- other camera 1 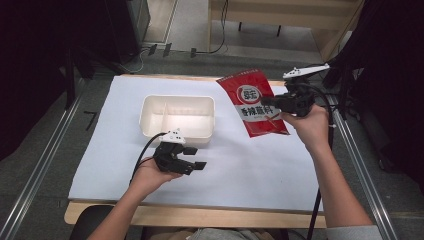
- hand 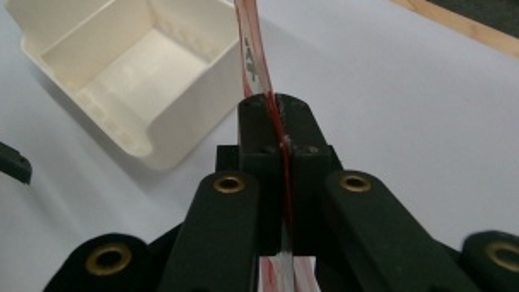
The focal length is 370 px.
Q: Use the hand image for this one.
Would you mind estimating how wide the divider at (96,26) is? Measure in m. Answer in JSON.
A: {"result_m": 0.051}
